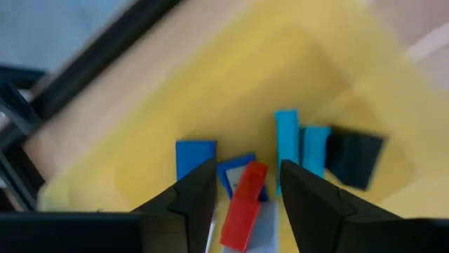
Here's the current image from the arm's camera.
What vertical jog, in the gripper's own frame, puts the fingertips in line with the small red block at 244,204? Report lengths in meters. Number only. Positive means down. 0.028
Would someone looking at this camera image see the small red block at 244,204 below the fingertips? Yes.
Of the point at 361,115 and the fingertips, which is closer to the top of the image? The point at 361,115.
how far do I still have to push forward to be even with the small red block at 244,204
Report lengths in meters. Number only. 0.009
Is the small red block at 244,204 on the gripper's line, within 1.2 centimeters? No.
